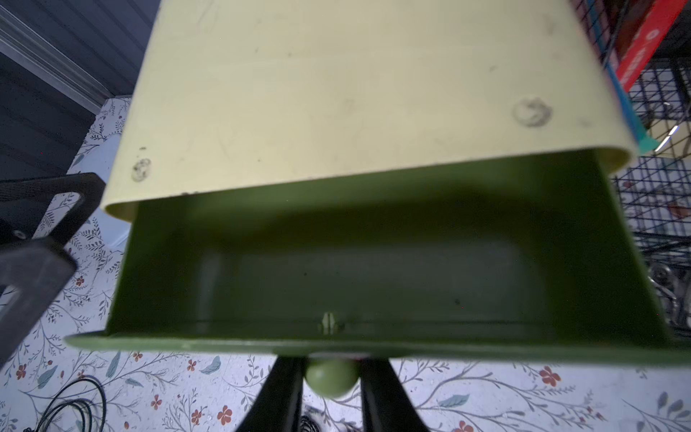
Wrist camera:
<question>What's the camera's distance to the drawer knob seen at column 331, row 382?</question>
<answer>Somewhere near 0.083 metres.</answer>
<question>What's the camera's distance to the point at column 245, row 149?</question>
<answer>Somewhere near 0.091 metres.</answer>
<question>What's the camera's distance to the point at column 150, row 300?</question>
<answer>Somewhere near 0.118 metres.</answer>
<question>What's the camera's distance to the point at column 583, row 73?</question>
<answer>Somewhere near 0.074 metres.</answer>
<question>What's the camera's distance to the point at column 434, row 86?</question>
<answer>Somewhere near 0.083 metres.</answer>
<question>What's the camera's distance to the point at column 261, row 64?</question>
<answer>Somewhere near 0.104 metres.</answer>
